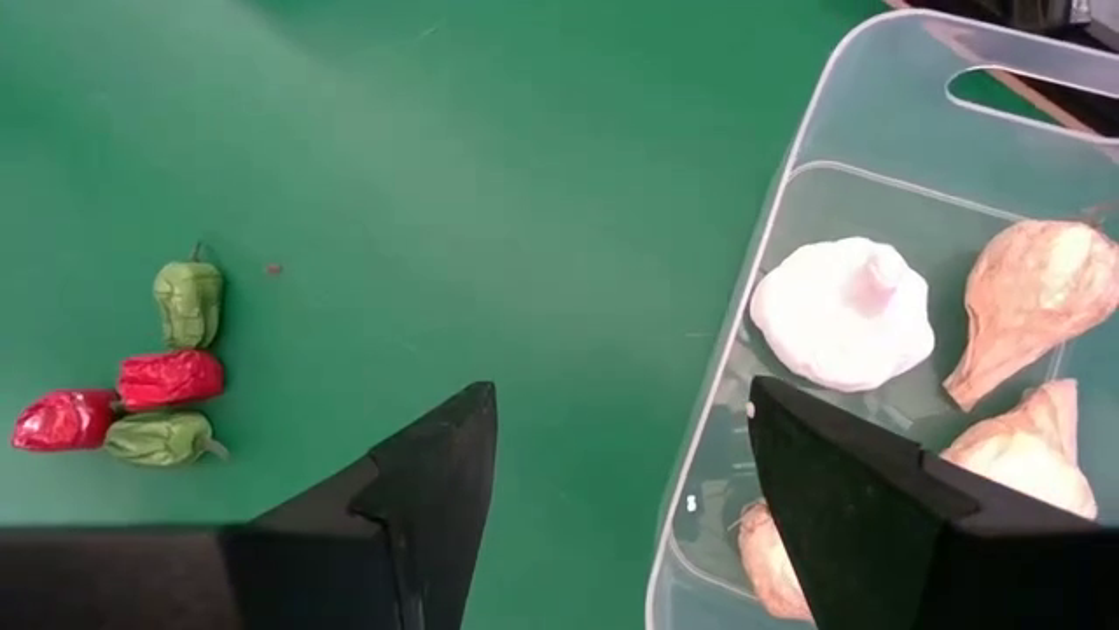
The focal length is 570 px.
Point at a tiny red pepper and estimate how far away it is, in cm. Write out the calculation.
Location: (168, 378)
Edges: (166, 353), (173, 404)
Size in pixels = √((173 − 166)² + (404 − 353)²) = 51 px
Actual size ≈ 2.0 cm
Distance from the camera = focal length × actual size / size in pixels = 570 × 2.0 / 51 = 22.4 cm
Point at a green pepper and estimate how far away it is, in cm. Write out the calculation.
Location: (161, 438)
Edges: (165, 412), (165, 466)
Size in pixels = 466 − 412 = 54 px
Actual size ≈ 2.2 cm
Distance from the camera = focal length × actual size / size in pixels = 570 × 2.2 / 54 = 23.2 cm
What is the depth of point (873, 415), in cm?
21.0
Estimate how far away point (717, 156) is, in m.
0.23
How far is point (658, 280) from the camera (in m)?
0.23
